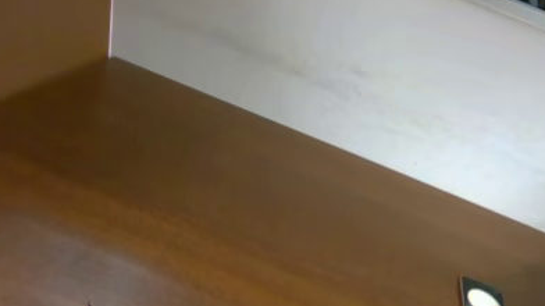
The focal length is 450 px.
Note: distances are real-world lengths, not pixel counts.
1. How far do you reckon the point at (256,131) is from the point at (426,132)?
Somewhere around 34.4 centimeters.
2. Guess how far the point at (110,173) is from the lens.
Looks like 68.5 centimeters.
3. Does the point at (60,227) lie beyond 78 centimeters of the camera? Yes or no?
No
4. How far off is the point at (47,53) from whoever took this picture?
It's about 84.8 centimeters away.
